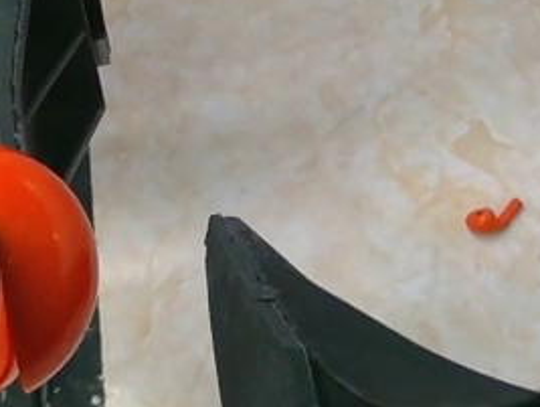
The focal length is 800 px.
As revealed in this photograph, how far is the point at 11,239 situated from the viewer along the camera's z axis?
14.3cm

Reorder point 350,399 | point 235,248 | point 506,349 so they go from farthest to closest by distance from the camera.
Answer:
point 506,349
point 235,248
point 350,399

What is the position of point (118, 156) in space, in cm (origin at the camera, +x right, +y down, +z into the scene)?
(-10.5, -3.2, 54.3)

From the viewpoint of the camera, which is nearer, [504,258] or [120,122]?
[504,258]

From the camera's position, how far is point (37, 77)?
0.583 ft

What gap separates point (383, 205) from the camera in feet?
1.595

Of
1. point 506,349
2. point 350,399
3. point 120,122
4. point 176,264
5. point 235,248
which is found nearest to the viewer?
point 350,399

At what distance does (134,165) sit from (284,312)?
447 millimetres

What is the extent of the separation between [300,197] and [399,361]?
41.2cm

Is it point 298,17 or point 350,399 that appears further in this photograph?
point 298,17

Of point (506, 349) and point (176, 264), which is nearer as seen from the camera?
point (506, 349)

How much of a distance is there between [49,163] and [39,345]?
56mm

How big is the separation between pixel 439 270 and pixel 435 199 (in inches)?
1.79

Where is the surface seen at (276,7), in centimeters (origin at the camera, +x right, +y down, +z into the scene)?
(0.5, -14.7, 59.5)

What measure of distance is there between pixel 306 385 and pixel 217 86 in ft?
1.612

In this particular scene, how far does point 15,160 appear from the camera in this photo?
144mm

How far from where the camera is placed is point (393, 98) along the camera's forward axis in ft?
1.733

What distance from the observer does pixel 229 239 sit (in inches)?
5.18

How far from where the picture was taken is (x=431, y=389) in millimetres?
75

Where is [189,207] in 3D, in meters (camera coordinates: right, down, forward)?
(-0.052, 0.002, 0.509)

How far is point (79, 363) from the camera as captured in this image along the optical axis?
46.8 cm

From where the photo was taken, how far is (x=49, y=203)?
0.465 ft

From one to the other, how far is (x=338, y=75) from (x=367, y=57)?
2.4 centimetres
